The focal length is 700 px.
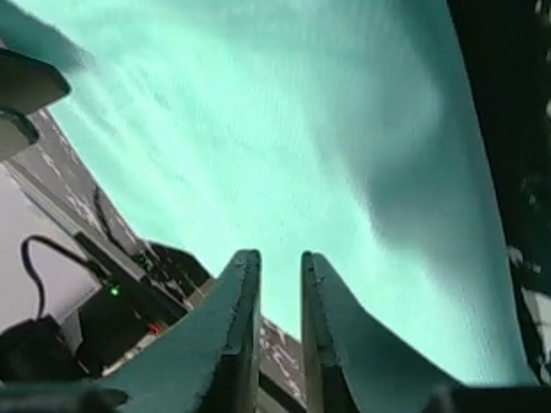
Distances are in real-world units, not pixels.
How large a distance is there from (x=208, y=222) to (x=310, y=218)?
0.08 m

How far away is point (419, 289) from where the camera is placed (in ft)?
0.53

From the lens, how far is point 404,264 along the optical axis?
159 mm

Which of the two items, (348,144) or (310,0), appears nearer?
(310,0)

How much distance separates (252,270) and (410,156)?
0.04 meters

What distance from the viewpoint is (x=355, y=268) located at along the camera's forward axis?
181 millimetres

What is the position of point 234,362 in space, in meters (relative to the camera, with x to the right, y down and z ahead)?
(-0.005, 0.020, 0.090)

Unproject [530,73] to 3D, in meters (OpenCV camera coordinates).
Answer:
(0.041, -0.021, 0.110)

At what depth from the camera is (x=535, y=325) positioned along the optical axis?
161 mm

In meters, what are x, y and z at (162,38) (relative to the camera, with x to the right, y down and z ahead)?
(-0.025, -0.037, 0.151)

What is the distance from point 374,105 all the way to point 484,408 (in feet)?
0.31

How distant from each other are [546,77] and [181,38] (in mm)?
74

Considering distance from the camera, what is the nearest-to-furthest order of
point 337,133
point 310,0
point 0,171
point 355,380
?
point 355,380, point 310,0, point 337,133, point 0,171

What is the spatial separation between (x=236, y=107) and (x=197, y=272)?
289 millimetres

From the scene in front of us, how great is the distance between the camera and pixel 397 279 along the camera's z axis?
0.17 m

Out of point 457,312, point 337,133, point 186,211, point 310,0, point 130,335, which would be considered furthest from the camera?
point 130,335

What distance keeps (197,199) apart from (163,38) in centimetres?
10.4

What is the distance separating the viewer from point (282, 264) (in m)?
0.23

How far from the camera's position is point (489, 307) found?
15.3cm

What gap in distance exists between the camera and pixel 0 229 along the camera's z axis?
89.8 centimetres

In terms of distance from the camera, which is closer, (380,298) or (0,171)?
(380,298)

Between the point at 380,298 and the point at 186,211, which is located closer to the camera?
the point at 380,298

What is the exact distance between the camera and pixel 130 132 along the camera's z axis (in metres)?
0.26
